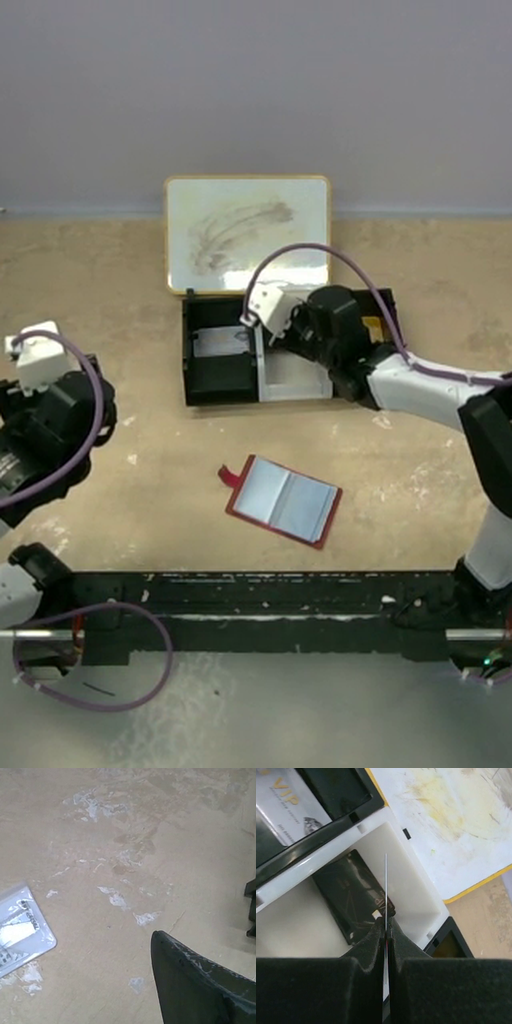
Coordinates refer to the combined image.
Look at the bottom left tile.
camera proximity the tabletop at x=148, y=789 vs the surface at x=3, y=1003: The surface at x=3, y=1003.
camera range to the surface at x=142, y=824: 372 mm.
depth reading for the surface at x=223, y=774: 401 mm.
measured depth of the surface at x=223, y=906: 359 mm.
est. distance the tabletop at x=148, y=789 to the surface at x=118, y=795: 38 mm.
the surface at x=105, y=889 observed depth: 348 mm.
range to the surface at x=246, y=835: 383 mm.
